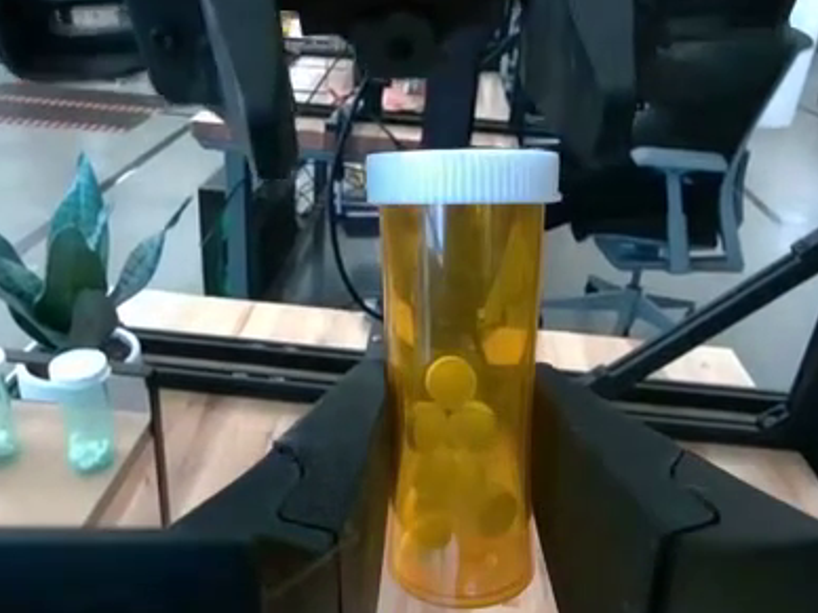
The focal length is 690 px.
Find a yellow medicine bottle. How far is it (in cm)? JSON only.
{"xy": [464, 199], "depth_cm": 8.9}
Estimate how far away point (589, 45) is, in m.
0.10
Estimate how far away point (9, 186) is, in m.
3.30
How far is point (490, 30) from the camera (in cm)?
15.5
